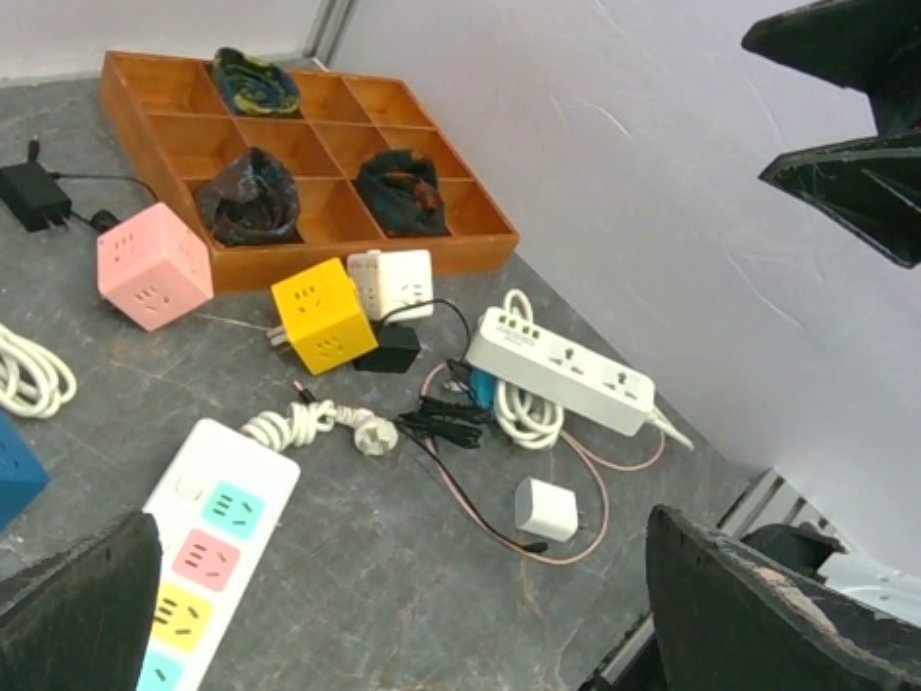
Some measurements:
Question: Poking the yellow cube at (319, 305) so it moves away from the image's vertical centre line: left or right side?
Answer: right

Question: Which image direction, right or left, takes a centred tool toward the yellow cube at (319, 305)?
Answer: left

